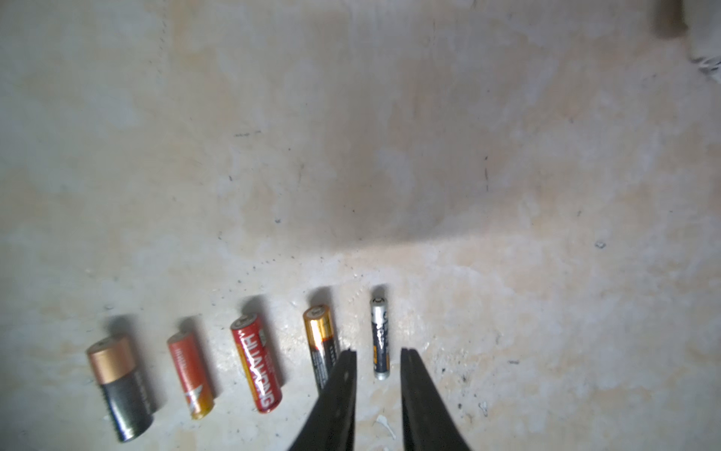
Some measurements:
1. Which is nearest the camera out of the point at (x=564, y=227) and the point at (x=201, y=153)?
the point at (x=201, y=153)
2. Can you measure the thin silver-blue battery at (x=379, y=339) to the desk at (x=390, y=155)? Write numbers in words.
nine centimetres
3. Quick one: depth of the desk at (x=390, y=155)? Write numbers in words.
thirteen centimetres
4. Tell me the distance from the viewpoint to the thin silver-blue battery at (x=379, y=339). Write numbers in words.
fourteen centimetres
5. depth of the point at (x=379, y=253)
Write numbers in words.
fourteen centimetres
